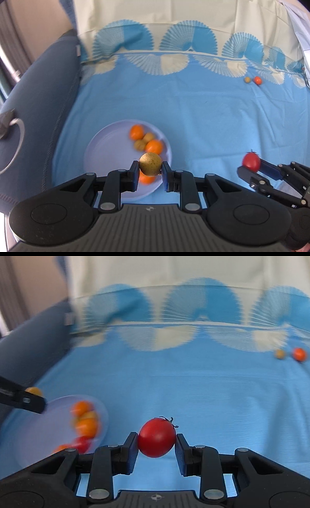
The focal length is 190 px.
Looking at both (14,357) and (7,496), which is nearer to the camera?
(7,496)

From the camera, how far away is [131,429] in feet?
1.104

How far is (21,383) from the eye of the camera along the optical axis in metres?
0.442

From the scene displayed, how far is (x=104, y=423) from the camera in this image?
330 millimetres

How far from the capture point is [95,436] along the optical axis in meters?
0.312

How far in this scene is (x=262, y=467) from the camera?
0.074 m

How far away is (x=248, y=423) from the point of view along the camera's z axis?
30.0 cm

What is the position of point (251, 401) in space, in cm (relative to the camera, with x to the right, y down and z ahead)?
(18.4, 3.4, 33.7)

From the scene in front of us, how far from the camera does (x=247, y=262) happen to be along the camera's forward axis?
18.87 inches

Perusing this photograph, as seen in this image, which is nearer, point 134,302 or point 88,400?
point 88,400

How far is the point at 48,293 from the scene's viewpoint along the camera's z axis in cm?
85.3

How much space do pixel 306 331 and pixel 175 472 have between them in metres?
0.596

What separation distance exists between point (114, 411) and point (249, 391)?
276 millimetres

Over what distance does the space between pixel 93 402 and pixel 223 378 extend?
10.84 inches

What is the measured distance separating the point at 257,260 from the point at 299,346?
0.980ft

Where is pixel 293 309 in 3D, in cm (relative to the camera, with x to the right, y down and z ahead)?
(45.0, -24.5, 48.7)

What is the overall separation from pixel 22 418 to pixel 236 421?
0.481 meters

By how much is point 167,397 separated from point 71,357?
1.179 ft

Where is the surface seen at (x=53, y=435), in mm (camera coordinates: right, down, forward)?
(-201, 104, 337)

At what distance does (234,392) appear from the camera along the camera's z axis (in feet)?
1.195

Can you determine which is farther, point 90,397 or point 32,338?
point 32,338

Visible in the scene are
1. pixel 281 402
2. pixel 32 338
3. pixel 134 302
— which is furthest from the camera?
pixel 134 302

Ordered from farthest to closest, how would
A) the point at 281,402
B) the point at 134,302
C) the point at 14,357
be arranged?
the point at 134,302 → the point at 14,357 → the point at 281,402
